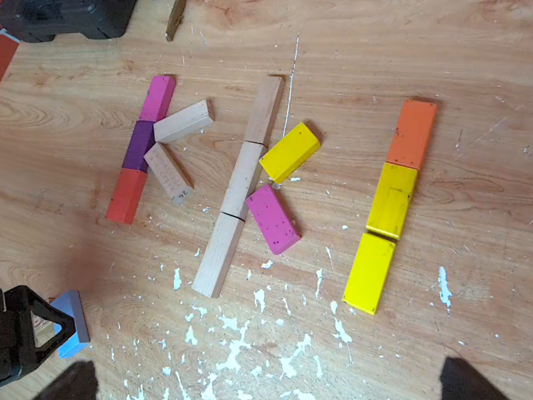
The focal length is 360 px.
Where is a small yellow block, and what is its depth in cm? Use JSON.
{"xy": [364, 285], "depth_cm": 30.4}
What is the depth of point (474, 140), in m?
0.32
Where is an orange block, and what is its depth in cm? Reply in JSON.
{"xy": [408, 147], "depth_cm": 32.9}
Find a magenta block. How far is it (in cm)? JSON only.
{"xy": [281, 236], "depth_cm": 34.4}
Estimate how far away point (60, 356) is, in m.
0.40
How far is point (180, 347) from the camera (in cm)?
36.0
